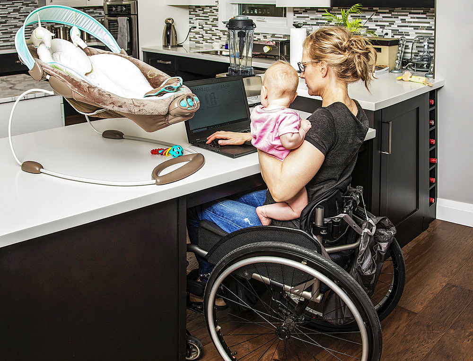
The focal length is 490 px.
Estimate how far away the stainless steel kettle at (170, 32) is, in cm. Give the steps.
Edge pixels: (169, 17), (169, 47)
Physical size: about 29.0 cm
Size in the image = 47 - 17 = 30 px
Distance = focal length * physical size / size in the image = 490 * 29.0 / 30 = 473.7 cm
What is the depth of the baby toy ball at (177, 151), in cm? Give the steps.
Edge pixels: (169, 151), (183, 151)
Physical size: about 5.1 cm
Size in the image = 183 - 169 = 14 px
Distance = focal length * physical size / size in the image = 490 * 5.1 / 14 = 178.5 cm
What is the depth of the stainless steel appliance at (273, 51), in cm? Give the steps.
Edge pixels: (252, 50), (289, 50)
Physical size: about 29.4 cm
Size in the image = 289 - 252 = 37 px
Distance = focal length * physical size / size in the image = 490 * 29.4 / 37 = 389.4 cm
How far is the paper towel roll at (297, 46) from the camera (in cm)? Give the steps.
Edge pixels: (298, 27), (298, 70)
Physical size: about 26.6 cm
Size in the image = 70 - 27 = 43 px
Distance = focal length * physical size / size in the image = 490 * 26.6 / 43 = 303.1 cm
